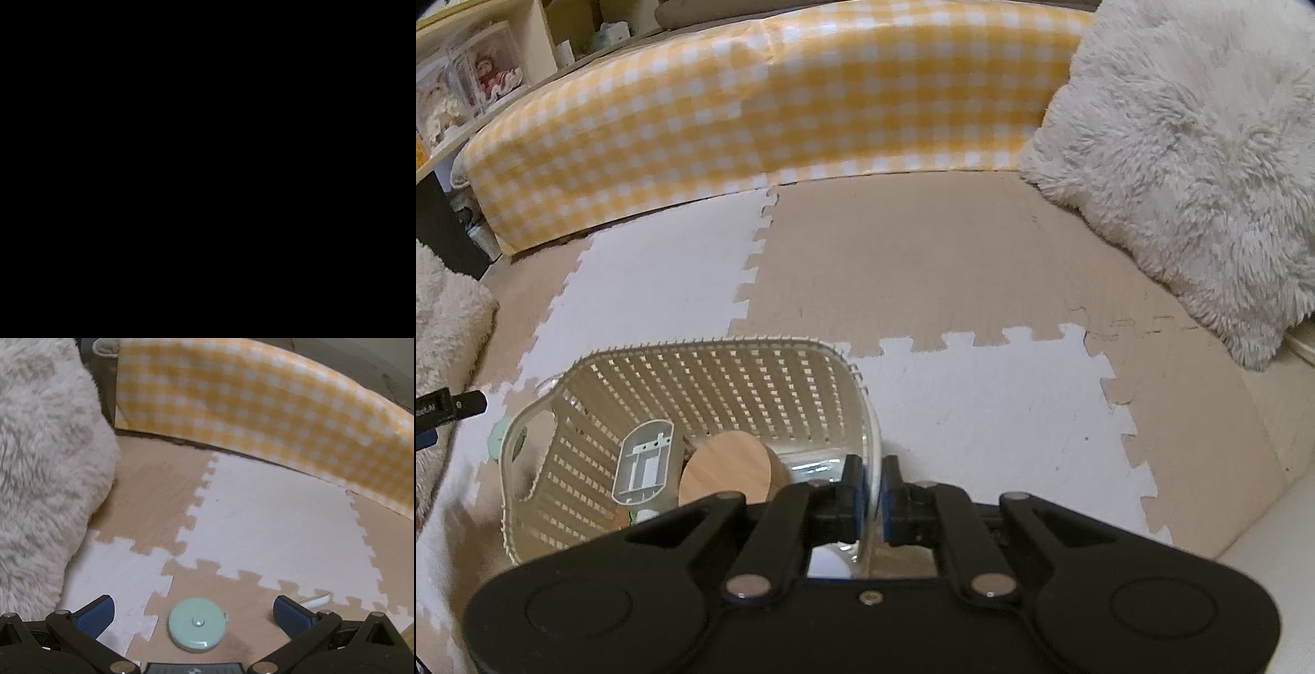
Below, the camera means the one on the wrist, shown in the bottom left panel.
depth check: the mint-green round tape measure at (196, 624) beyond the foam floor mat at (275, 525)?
No
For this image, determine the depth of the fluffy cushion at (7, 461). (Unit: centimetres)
About 11.9 centimetres
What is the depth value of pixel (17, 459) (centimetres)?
About 12.7 centimetres
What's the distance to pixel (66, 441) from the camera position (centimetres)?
About 17.7 centimetres
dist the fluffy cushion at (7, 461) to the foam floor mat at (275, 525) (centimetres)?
About 30.8 centimetres
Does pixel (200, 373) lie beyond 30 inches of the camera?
No
